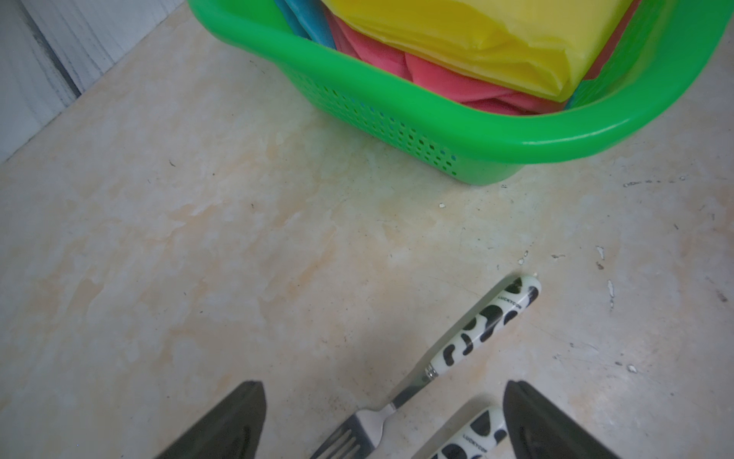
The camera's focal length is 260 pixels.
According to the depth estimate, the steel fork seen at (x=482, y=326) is 15 cm from the camera.
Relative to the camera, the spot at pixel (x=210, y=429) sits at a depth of 7 cm.
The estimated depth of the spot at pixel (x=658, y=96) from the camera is 9 cm.
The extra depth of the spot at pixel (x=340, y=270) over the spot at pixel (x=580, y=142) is 10 cm.
